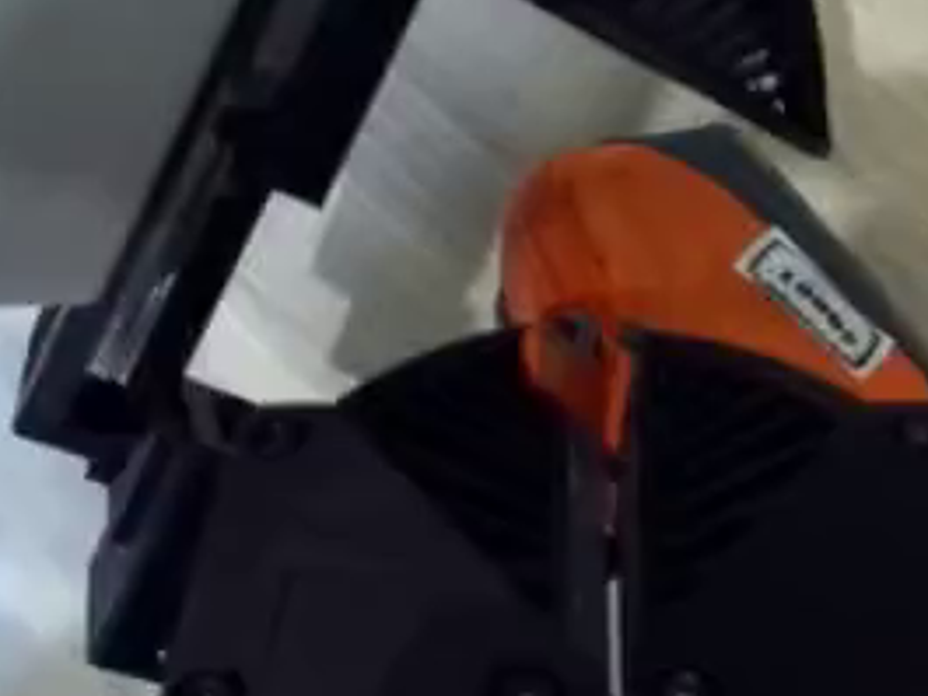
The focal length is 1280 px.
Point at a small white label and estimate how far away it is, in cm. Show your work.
Location: (779, 271)
Endpoints: (753, 243), (877, 367)
Span in pixels = √((877 − 753)² + (367 − 243)²) = 175 px
Physical span ≈ 3.5 cm
Depth = focal length × physical span ÷ span in pixels = 1280 × 3.5 ÷ 175 = 25.6 cm
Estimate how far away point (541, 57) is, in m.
0.34
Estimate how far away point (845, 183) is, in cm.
32.3
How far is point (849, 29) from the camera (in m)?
0.32
